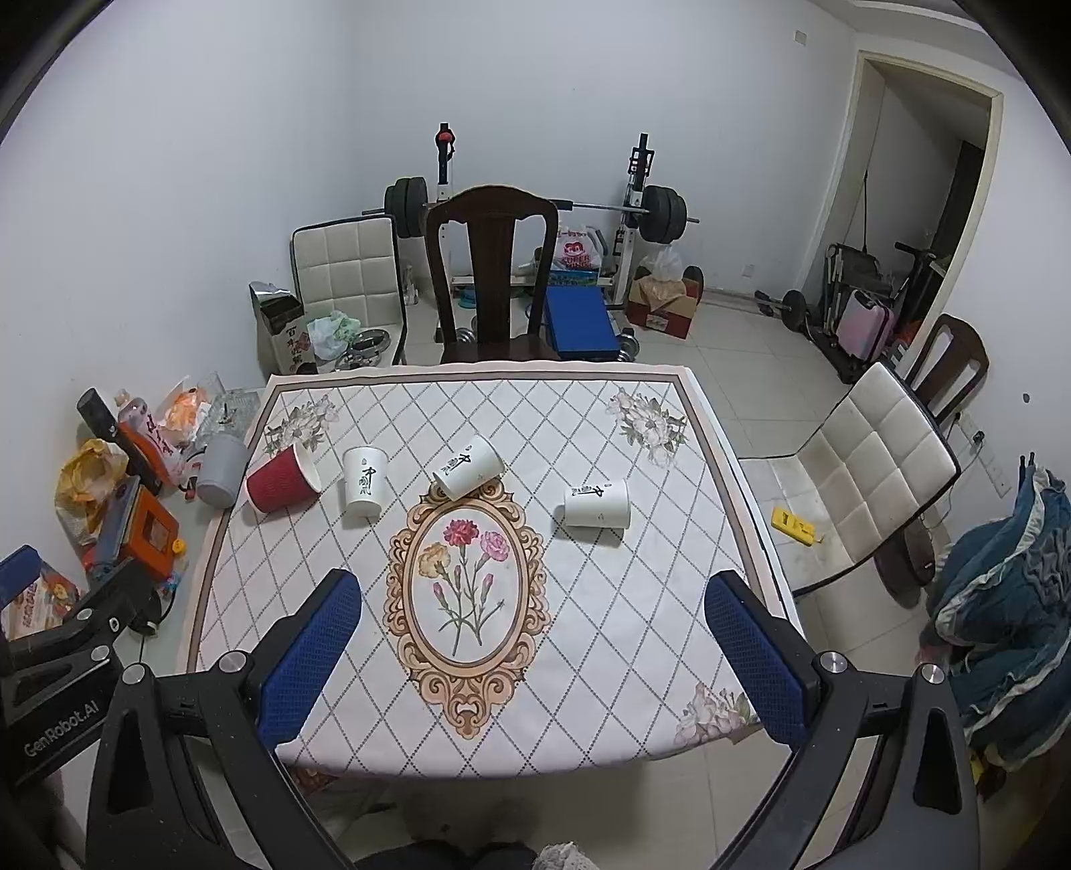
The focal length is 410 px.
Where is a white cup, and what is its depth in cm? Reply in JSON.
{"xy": [596, 506], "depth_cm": 55.5}
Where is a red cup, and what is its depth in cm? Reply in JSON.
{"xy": [288, 478], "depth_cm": 53.4}
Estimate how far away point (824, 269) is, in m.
2.320
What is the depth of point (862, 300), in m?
1.968
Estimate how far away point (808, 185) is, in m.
1.907
